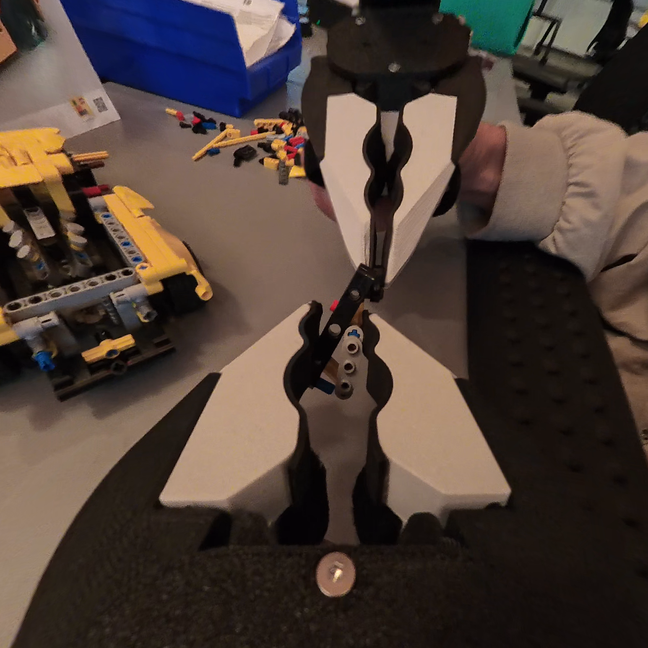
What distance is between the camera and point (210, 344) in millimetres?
224

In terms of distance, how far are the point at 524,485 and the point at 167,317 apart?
22.7cm

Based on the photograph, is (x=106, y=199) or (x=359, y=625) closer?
(x=359, y=625)

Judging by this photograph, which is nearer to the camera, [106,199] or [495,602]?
[495,602]

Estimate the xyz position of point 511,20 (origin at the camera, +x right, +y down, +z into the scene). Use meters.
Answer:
(0.562, -0.897, 1.017)

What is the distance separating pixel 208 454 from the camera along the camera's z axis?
0.072 metres

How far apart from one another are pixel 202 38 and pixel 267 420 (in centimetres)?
47.7

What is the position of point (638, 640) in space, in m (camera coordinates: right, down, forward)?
(0.044, 0.044, 0.042)

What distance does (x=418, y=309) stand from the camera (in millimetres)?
271

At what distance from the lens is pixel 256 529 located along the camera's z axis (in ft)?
0.188

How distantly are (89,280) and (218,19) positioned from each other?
1.164 feet

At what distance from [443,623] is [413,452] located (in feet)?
0.101

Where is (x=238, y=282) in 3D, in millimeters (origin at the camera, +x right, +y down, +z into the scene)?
(-64, -31, 264)

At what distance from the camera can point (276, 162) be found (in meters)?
0.381

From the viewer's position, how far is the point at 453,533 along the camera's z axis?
59 mm

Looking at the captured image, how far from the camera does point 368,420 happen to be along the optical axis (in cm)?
20.1

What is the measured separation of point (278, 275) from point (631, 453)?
25.8cm

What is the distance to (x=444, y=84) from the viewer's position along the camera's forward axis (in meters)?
0.168

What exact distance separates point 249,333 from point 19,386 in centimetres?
12.4

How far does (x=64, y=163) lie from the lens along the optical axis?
20.9 centimetres
